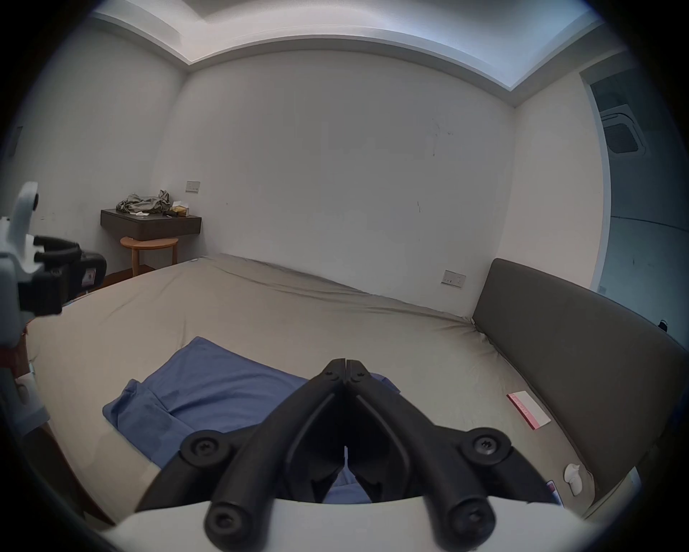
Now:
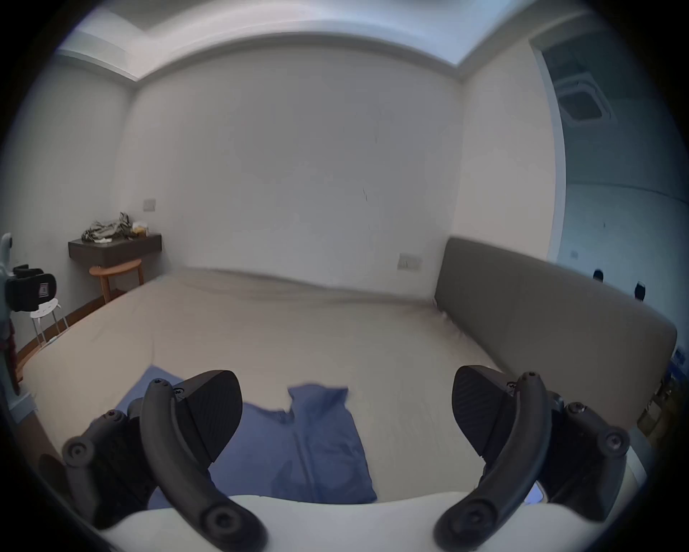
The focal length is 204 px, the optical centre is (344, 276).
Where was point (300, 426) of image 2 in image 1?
hidden
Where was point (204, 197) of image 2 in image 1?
[252, 186]
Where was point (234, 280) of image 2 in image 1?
[275, 274]
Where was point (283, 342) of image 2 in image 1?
[330, 344]
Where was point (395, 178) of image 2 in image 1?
[448, 192]
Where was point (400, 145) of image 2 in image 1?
[455, 160]
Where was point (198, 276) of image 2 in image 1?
[236, 264]
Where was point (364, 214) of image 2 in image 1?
[415, 225]
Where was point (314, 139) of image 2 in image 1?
[373, 143]
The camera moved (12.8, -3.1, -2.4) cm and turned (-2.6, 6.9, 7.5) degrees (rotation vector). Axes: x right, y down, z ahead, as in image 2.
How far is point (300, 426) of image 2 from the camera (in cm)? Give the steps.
Same point in image 1: hidden, so can't triangulate
Depth by eye: about 41.5 cm
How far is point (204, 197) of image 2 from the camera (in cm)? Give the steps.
Same point in image 1: (252, 186)
Lens distortion: too large to triangulate
Depth by eye: about 119.8 cm
